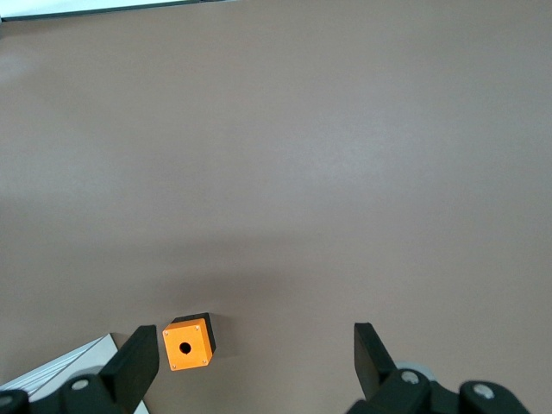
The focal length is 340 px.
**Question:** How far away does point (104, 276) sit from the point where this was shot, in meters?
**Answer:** 0.67 m, roughly.

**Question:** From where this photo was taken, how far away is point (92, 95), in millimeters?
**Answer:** The depth is 648 mm.

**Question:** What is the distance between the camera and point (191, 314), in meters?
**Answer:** Looks like 0.66 m.

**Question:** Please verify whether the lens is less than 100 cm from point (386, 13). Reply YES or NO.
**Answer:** YES.

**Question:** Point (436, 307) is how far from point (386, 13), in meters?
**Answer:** approx 0.55 m

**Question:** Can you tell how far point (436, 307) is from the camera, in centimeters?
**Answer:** Around 63 cm.

